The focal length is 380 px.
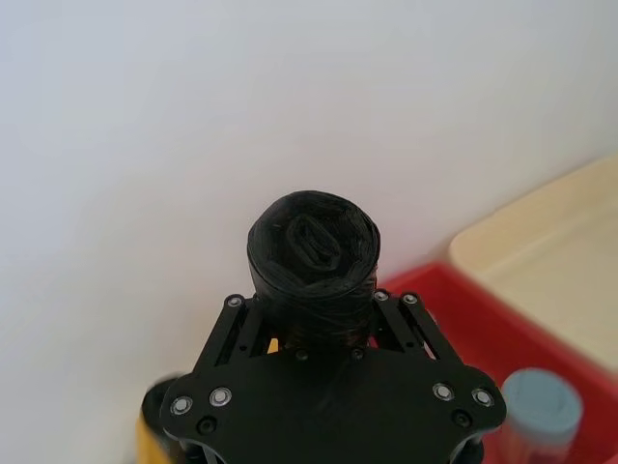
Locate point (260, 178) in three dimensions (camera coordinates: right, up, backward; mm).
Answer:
(-43, 50, -345)

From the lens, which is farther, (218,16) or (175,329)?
(175,329)

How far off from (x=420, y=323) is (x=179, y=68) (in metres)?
0.250

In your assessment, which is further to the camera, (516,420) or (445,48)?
(445,48)

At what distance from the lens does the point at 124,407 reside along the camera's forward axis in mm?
348

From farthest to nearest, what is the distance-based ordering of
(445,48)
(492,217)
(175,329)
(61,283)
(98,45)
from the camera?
1. (492,217)
2. (445,48)
3. (175,329)
4. (61,283)
5. (98,45)

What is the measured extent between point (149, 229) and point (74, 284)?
0.069 metres

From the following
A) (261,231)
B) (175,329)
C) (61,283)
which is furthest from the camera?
(175,329)

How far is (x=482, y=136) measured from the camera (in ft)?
1.598

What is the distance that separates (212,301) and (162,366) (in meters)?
0.077

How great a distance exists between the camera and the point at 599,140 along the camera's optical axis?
0.618m

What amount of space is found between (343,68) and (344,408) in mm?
320

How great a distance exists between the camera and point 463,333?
43.2cm

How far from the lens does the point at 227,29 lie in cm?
28.8

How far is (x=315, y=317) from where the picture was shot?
0.124 meters

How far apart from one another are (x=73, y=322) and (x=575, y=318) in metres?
0.534

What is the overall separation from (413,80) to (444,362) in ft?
1.163

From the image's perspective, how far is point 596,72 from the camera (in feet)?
1.798

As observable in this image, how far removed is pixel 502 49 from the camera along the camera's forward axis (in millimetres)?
450

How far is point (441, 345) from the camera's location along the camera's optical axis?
13.6 cm

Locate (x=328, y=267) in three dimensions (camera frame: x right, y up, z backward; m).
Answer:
(0.007, -0.011, -0.124)

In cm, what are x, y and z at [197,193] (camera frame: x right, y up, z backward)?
(-9.3, 3.3, -32.0)

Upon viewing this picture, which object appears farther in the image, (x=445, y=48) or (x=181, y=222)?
(x=445, y=48)
